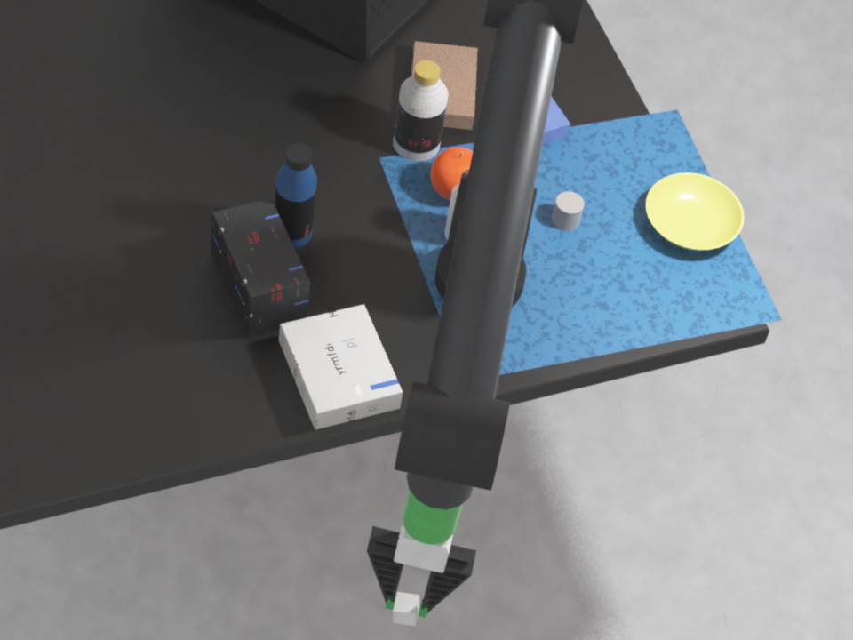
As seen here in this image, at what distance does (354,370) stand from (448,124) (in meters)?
0.42

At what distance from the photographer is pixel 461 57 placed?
2.62 metres

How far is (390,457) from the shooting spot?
123.52 inches

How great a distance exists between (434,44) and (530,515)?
0.81 meters

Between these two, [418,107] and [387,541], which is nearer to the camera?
[387,541]

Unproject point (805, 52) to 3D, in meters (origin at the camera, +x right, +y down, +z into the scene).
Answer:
(0.689, -0.487, 3.761)

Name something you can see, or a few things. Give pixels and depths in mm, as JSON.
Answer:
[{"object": "bottle", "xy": [297, 194], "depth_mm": 2362}]

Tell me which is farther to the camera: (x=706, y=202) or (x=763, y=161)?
(x=763, y=161)

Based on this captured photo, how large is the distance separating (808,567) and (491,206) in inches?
56.16

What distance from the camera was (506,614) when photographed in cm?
299.5

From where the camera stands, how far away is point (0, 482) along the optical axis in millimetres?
2206

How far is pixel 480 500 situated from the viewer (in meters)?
3.11

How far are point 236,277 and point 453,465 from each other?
2.045ft

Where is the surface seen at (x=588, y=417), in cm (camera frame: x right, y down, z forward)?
(25.2, 15.1, 322.1)

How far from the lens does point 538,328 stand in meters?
2.41

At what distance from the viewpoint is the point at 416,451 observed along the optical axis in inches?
69.95

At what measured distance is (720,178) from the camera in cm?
355.2

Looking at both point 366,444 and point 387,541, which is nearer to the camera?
point 387,541
